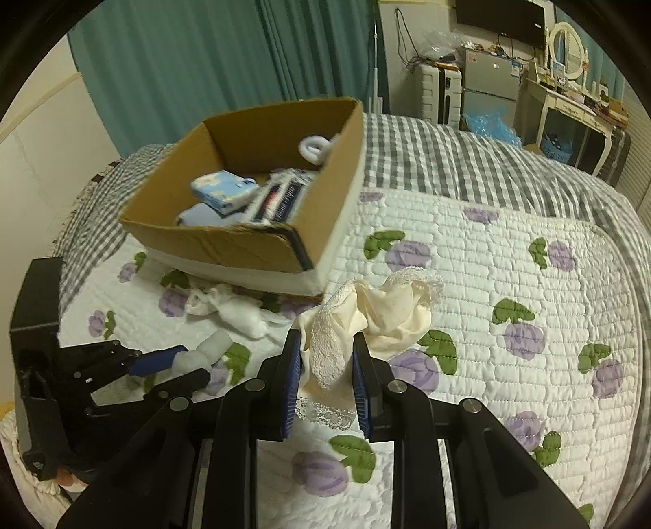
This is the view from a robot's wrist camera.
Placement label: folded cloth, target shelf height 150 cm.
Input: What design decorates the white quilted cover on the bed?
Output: It is decorated with purple flowers and green leaves.
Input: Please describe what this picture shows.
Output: A black robotic gripper is positioned over a cream cloth on a quilted bed, with an open box of folded items nearby and a dressing table in the background.
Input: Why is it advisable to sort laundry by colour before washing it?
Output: Sorting helps to prevent dark dyes from staining lighter garments.
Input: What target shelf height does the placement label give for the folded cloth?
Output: 150 cm.
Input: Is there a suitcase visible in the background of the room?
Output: Yes, a suitcase stands in the background.
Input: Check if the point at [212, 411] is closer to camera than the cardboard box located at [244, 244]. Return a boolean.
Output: true
